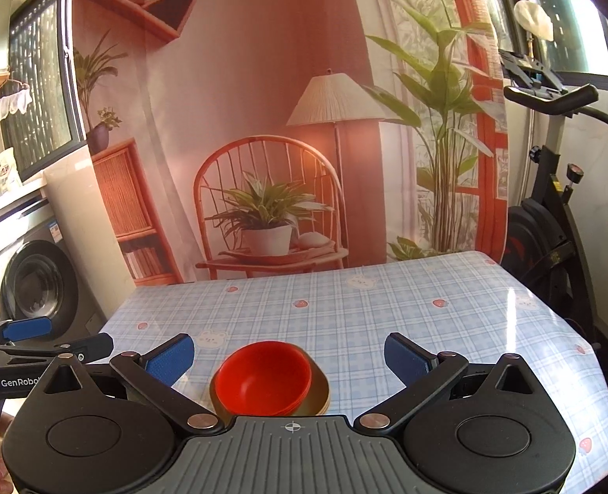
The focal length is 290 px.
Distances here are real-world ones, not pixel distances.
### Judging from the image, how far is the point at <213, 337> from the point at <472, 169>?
~77.0 cm

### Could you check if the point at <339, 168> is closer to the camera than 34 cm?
no

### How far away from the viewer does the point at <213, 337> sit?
~51.9 cm

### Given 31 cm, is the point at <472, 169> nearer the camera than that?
no

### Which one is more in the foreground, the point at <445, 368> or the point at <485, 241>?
the point at <445, 368>

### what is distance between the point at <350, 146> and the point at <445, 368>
~69.7 cm

